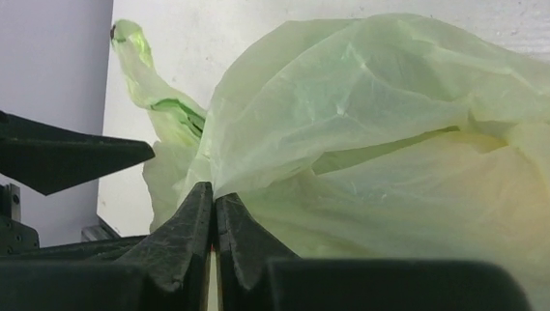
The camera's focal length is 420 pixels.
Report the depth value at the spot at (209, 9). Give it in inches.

17.3 in

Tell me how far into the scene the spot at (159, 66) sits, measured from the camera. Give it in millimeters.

522 mm

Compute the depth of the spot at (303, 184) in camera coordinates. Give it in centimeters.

18.1 cm

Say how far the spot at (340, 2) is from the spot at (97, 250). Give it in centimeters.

24.1 cm

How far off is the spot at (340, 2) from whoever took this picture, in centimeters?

31.5 cm

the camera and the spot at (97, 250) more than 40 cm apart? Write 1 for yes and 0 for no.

0

